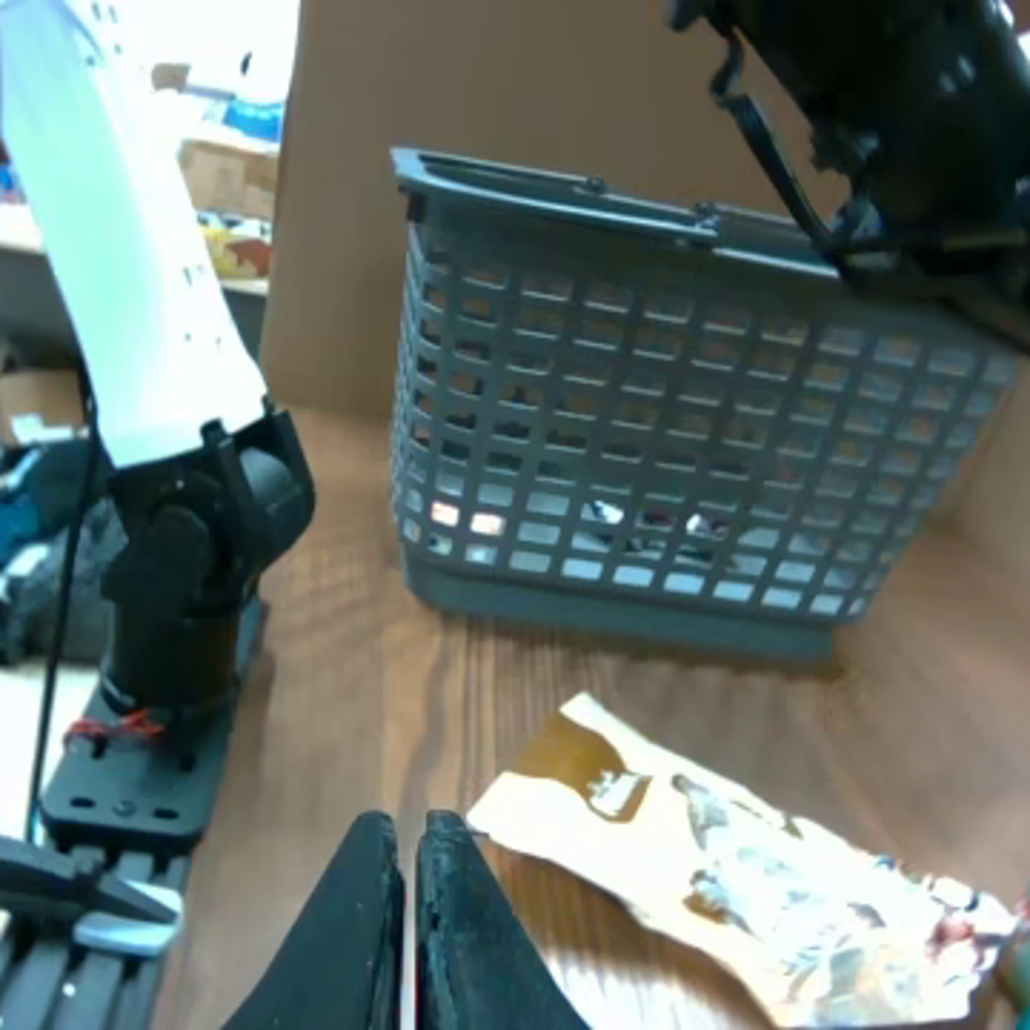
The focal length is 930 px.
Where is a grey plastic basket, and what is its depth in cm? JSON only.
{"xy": [690, 424], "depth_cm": 56.5}
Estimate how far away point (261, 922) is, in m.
0.383
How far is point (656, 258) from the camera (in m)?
0.505
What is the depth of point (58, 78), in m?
0.339
